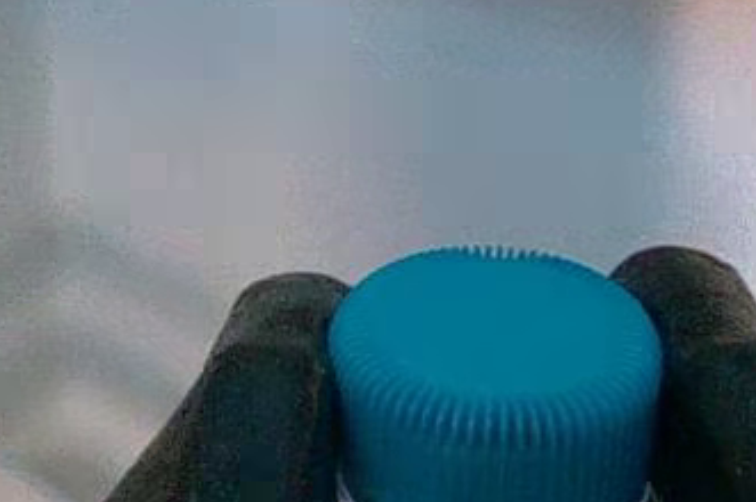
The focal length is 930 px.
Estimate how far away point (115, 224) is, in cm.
29.9
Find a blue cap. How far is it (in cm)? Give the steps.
Position in the image: (496, 407)
Endpoints: (341, 409), (654, 409)
Apparent span = 654 − 341 = 313 px
Actual span ≈ 2.5 cm
Distance from the camera = focal length × actual span ÷ apparent span = 930 × 2.5 ÷ 313 = 7.4 cm
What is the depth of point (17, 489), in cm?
25.8
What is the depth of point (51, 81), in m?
0.271
